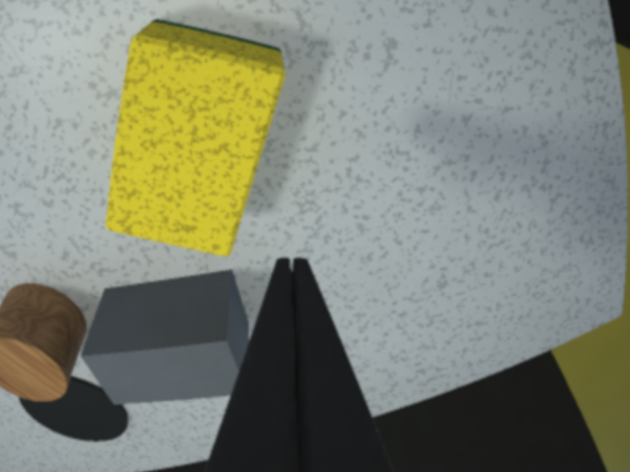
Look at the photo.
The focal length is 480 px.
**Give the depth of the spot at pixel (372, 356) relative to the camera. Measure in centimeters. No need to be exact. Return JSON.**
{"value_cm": 31}

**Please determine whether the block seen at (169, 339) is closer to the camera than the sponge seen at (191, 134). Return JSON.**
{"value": false}

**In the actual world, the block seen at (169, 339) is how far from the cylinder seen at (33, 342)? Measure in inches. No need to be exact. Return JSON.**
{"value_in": 3}

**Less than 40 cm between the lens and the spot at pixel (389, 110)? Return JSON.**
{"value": true}

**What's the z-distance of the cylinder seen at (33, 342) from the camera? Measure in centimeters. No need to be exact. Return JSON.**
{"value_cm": 22}

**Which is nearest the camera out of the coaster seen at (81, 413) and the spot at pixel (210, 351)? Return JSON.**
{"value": "spot at pixel (210, 351)"}

